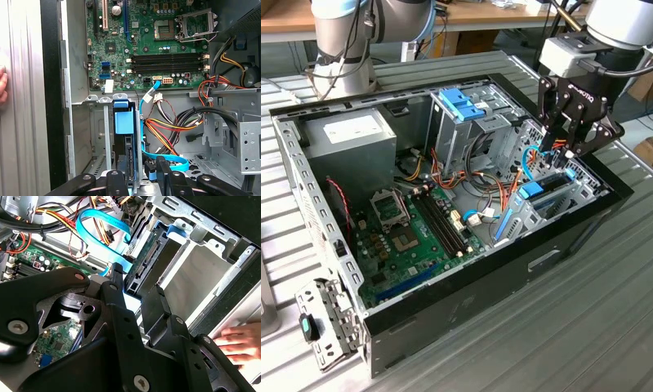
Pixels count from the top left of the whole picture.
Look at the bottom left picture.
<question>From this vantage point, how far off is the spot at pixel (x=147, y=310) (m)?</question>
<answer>0.149 m from the camera.</answer>
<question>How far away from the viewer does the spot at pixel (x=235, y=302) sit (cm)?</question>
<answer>That's 18.7 cm.</answer>
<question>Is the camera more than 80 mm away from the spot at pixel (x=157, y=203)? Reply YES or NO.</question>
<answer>YES</answer>
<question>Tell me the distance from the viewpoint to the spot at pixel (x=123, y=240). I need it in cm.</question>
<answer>The camera is 23.8 cm from the spot at pixel (x=123, y=240).</answer>
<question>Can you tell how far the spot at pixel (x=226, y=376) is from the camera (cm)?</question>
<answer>Around 10.2 cm.</answer>
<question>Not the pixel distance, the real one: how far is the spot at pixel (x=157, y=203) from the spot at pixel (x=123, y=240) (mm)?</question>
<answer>Best guess: 96 mm.</answer>
